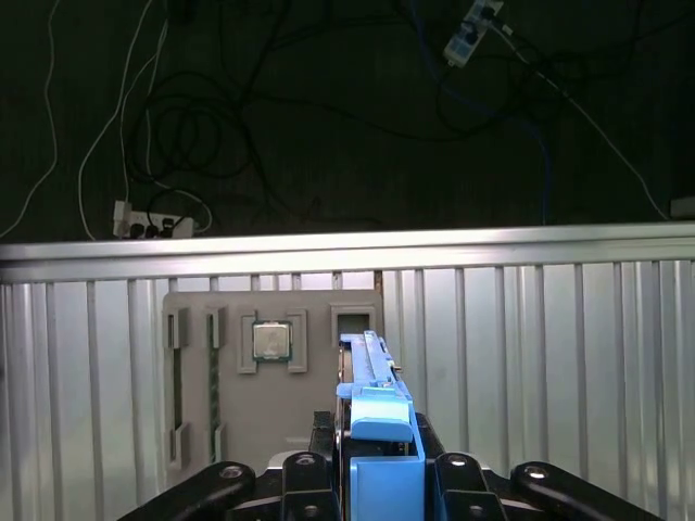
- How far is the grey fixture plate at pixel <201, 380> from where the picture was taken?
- ~0.405 m
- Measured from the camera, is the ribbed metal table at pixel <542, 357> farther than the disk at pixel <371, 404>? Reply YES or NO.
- YES
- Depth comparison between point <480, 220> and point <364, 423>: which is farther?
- Point <480, 220>
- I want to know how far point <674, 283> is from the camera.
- ~0.428 m
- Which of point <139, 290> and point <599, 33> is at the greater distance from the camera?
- Point <599, 33>
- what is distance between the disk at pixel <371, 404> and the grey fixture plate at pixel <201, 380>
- ~0.317 m
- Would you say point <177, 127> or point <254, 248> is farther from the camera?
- Point <177, 127>
